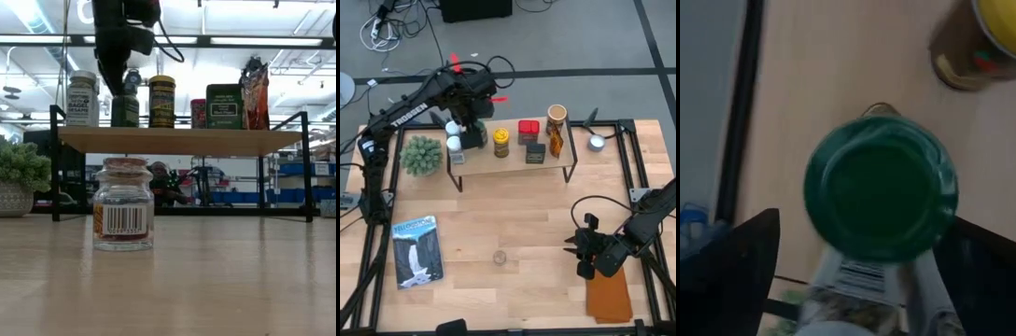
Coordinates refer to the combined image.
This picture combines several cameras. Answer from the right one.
Up or down, and how much, to bring the fingers in line with the green-lidded jar located at column 880, row 187 in the wrist camera picture? Answer: On the wrist cam picture, the green-lidded jar located at column 880, row 187 is away from where the fingers aim, vertically, by 2.5 cm up.
sideways offset the green-lidded jar located at column 880, row 187 vs gripper Answer: The horizontal offset in the image from the tool tip to the green-lidded jar located at column 880, row 187 is 0.3 cm to the right.
